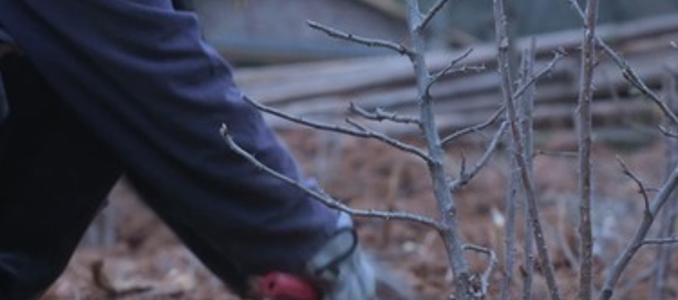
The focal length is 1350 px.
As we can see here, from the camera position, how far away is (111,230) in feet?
15.5

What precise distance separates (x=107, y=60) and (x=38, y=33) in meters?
0.10

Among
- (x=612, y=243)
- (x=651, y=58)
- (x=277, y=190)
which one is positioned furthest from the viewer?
(x=651, y=58)

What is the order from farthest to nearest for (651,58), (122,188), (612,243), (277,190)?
(651,58) > (122,188) > (612,243) > (277,190)

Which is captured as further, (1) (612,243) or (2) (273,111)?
(1) (612,243)

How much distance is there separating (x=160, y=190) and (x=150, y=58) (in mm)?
210

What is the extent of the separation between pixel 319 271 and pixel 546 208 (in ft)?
9.62

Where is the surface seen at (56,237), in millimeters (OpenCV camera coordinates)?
(-445, 139, 2164)

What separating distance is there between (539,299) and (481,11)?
8.60 m

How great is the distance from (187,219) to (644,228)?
752 mm

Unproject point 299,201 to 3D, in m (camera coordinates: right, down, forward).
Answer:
(-0.06, 0.08, 2.05)

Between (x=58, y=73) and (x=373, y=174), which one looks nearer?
(x=58, y=73)

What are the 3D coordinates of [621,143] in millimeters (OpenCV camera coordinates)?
(1509, -34, 7141)

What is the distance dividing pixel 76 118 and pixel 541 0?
842cm

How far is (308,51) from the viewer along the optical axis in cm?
1165

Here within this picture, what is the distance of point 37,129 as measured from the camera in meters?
2.10

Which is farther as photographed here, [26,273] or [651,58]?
[651,58]

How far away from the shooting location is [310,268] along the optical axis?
2.09 metres

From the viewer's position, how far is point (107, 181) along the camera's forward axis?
218cm

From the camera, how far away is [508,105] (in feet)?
5.13

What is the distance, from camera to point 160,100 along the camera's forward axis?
1.89 m

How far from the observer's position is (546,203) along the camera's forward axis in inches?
199

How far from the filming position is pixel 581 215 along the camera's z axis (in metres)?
1.54
